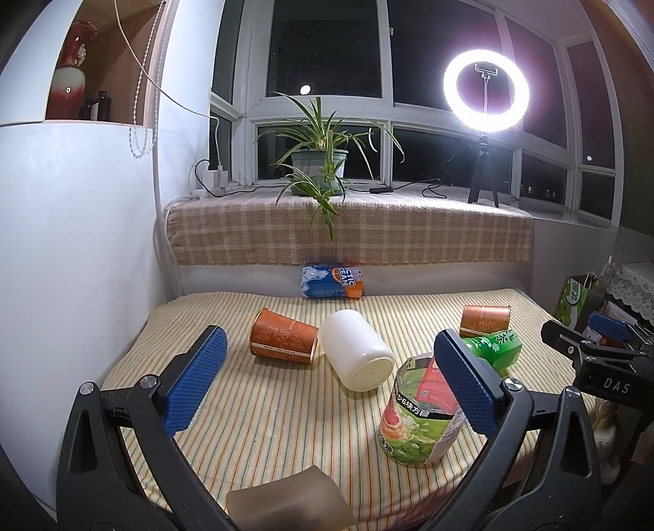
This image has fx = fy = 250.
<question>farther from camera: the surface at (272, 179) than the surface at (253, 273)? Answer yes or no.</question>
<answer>yes</answer>
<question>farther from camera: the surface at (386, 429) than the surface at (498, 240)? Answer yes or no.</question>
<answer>no</answer>
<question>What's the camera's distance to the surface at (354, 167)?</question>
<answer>The depth is 121.8 cm.</answer>
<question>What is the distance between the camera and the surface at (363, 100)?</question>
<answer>Somewhere near 106.0 cm.</answer>
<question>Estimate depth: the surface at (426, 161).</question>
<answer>Maybe 120.9 cm.</answer>
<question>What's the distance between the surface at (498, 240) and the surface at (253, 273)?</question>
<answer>It's about 59.9 cm.</answer>
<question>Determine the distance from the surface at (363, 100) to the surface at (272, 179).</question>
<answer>That's roughly 61.4 cm.</answer>
